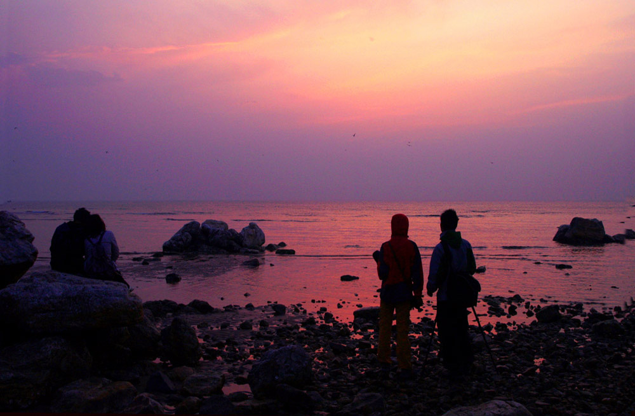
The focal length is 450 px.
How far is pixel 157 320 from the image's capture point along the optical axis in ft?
33.6

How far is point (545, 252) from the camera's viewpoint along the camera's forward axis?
25641 mm

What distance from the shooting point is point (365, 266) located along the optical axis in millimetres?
19781

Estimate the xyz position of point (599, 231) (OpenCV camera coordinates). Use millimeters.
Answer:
(19006, 1607, 30453)

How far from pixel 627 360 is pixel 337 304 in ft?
21.4

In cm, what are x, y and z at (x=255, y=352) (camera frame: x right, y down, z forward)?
(-107, 250, 782)

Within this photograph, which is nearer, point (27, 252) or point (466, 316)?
point (466, 316)

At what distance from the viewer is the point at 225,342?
8344 millimetres

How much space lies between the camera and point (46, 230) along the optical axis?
39.7 meters

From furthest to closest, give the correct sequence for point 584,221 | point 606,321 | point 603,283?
point 584,221, point 603,283, point 606,321

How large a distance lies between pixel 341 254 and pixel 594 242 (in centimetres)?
1827

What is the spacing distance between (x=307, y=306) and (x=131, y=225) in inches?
1611

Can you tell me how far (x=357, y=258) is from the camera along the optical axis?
22.7m

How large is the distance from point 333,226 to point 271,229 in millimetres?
7266

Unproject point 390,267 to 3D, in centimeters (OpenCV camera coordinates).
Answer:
(108, 88, 672)

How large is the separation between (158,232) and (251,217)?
113ft

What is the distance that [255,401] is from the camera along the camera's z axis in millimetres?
5594

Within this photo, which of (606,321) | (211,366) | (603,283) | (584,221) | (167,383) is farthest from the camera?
(584,221)

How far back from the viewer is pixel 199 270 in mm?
18938

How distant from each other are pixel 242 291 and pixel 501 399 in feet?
32.1

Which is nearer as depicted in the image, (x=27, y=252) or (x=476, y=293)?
(x=476, y=293)

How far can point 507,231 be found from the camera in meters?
41.8

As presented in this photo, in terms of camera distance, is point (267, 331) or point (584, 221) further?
point (584, 221)
